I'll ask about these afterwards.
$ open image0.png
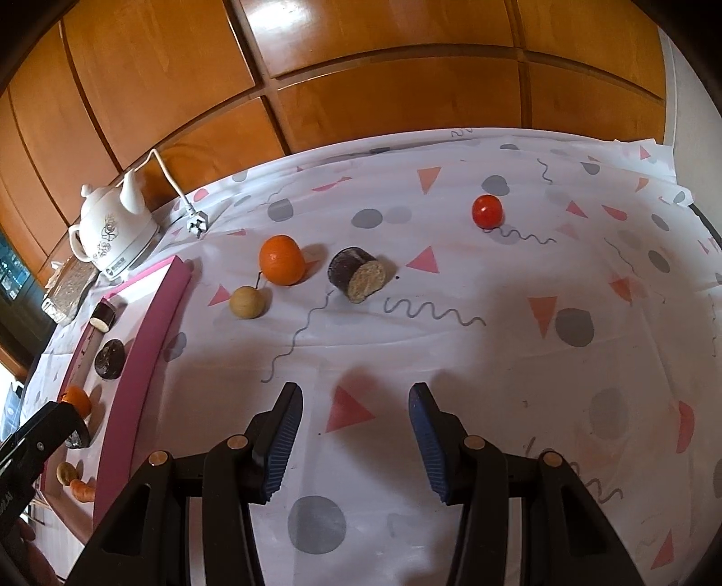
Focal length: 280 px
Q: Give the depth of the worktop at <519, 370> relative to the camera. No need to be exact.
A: 13 cm
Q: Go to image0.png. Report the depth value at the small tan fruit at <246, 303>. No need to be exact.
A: 20 cm
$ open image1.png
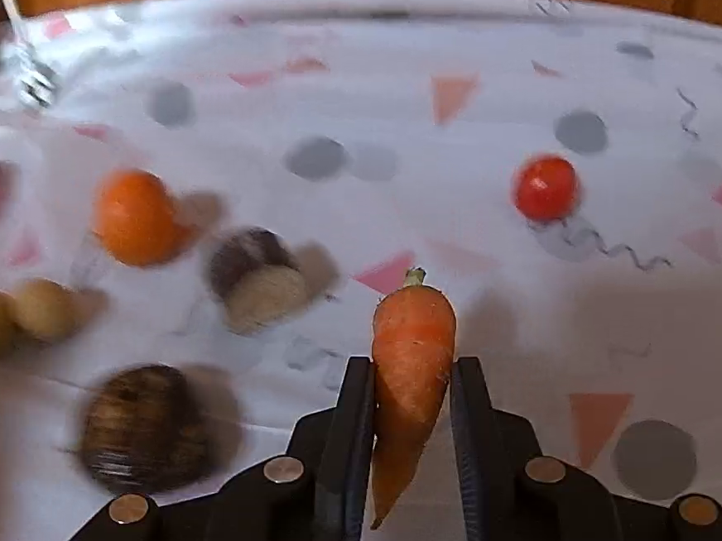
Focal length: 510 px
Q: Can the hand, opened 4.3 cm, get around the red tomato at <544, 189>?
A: yes
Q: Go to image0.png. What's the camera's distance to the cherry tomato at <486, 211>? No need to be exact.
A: 20 cm
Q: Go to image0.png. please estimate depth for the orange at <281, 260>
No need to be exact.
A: 20 cm
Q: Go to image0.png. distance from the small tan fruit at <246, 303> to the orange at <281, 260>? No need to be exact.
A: 4 cm
